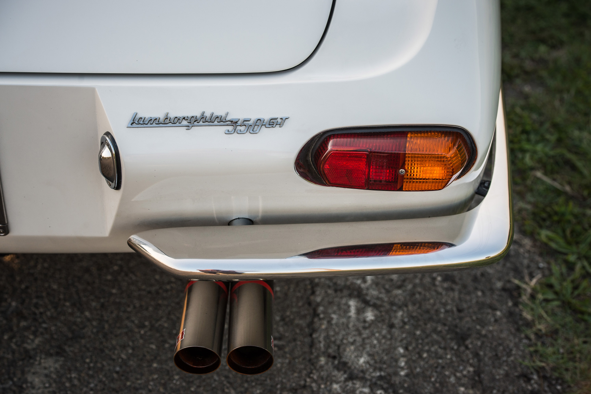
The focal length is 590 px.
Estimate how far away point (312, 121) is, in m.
0.761
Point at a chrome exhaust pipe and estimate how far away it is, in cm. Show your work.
Location: (201, 326)
Edge pixels: (194, 372), (208, 281)
Size in the image = √((208 - 194)² + (372 - 281)²) = 92 px
Actual size ≈ 13.5 cm
Depth = focal length · actual size / size in the image = 590 · 13.5 / 92 = 86.6 cm
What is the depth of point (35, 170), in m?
0.810
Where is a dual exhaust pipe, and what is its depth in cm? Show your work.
Location: (239, 329)
Edge pixels: (174, 357), (273, 297)
Size in the image = √((273 - 174)² + (357 - 297)²) = 116 px
Actual size ≈ 16.9 cm
Depth = focal length · actual size / size in the image = 590 · 16.9 / 116 = 86.0 cm
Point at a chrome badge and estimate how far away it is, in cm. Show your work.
Location: (208, 121)
Edge pixels: (129, 121), (284, 124)
Size in the image = √((284 - 129)² + (124 - 121)²) = 155 px
Actual size ≈ 19.8 cm
Depth = focal length · actual size / size in the image = 590 · 19.8 / 155 = 75.4 cm
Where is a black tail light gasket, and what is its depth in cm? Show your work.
Location: (314, 144)
Edge pixels: (298, 154), (471, 137)
Size in the image = √((471 - 298)² + (154 - 137)²) = 174 px
Actual size ≈ 22.8 cm
Depth = focal length · actual size / size in the image = 590 · 22.8 / 174 = 77.3 cm
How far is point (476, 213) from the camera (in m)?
0.863
